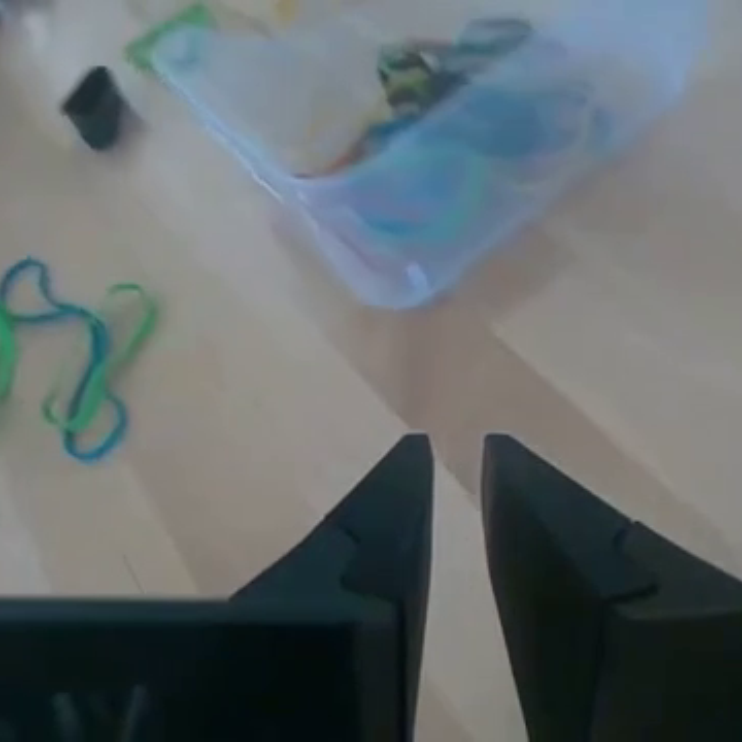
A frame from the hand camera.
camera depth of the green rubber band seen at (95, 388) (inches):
11.6
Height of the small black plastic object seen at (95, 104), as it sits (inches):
0.8
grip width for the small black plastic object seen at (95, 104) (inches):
1.3
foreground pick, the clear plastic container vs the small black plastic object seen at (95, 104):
clear plastic container
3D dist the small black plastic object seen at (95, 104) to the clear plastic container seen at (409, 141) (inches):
10.5
